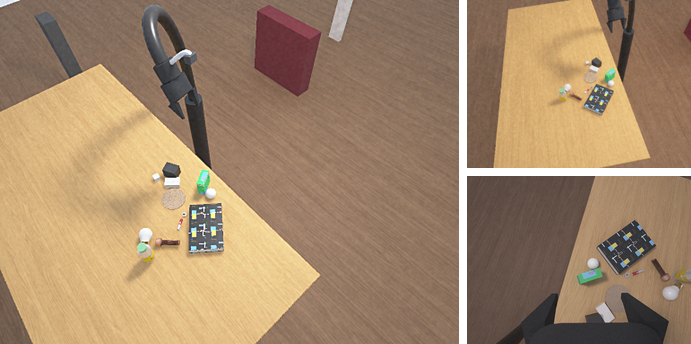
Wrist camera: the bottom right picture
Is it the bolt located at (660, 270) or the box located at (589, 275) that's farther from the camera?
the bolt
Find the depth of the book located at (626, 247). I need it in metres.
about 0.540m
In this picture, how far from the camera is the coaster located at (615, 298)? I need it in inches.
about 20.7in
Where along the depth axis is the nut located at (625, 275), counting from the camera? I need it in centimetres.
about 54.1cm
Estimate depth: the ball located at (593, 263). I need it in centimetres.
about 50.6cm
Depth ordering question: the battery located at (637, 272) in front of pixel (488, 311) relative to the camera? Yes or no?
yes
